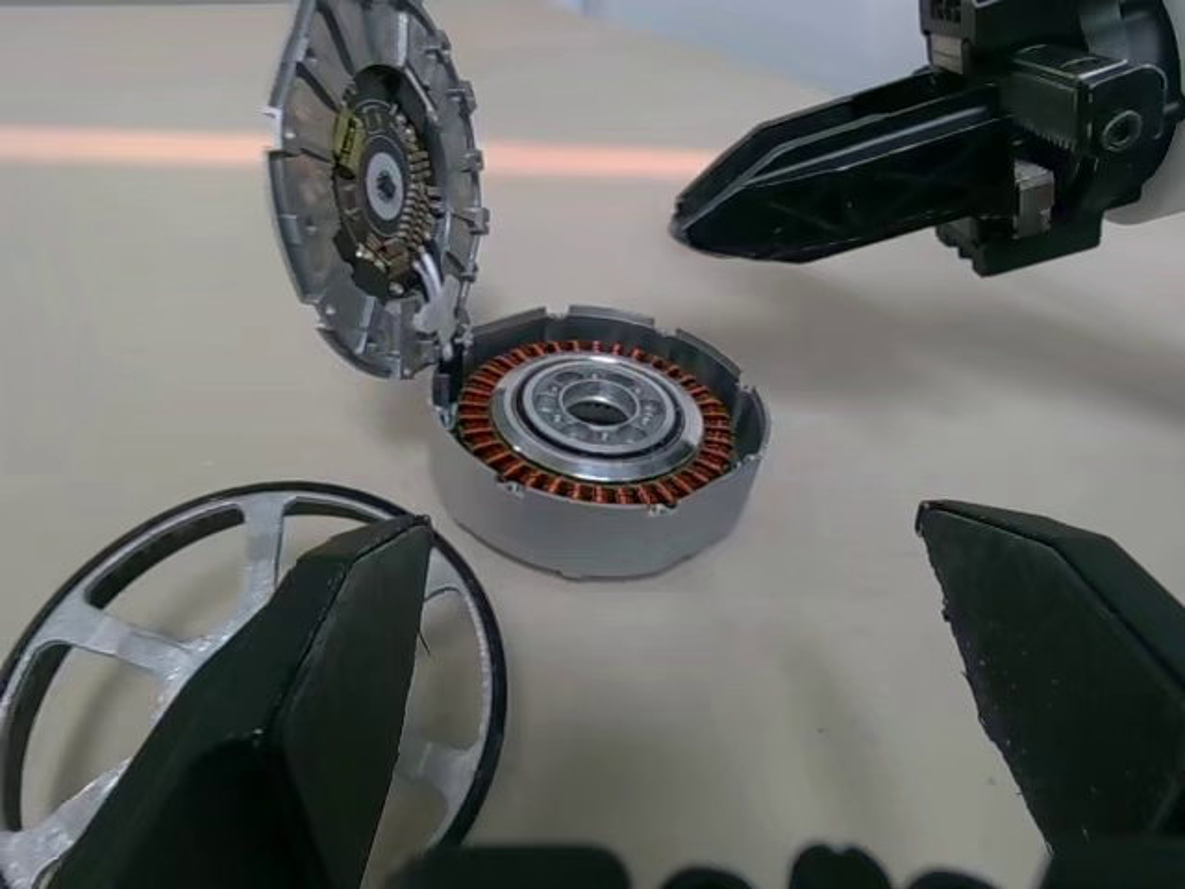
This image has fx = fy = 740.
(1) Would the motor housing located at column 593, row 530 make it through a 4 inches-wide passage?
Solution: Yes
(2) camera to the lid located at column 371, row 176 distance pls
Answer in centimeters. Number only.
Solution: 15.7
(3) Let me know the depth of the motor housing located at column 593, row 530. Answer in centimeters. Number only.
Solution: 16.8
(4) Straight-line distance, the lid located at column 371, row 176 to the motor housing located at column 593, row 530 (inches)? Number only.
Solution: 3.6
